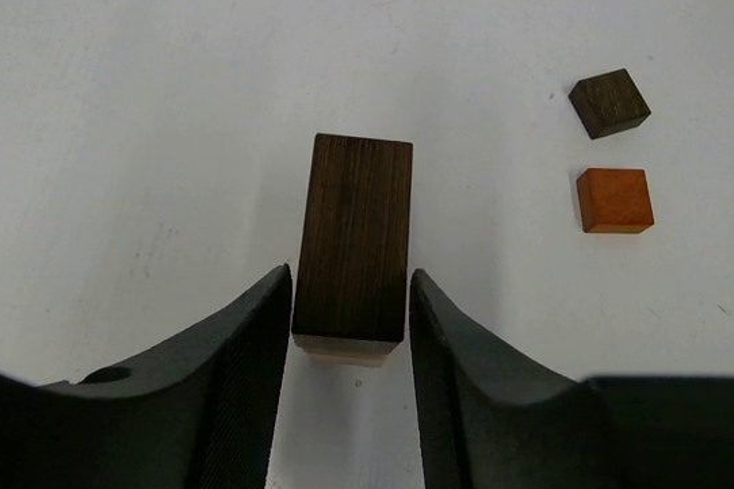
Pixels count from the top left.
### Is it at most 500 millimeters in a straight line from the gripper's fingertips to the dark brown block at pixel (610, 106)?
Yes.

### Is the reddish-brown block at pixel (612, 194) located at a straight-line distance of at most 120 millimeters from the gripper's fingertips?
No.

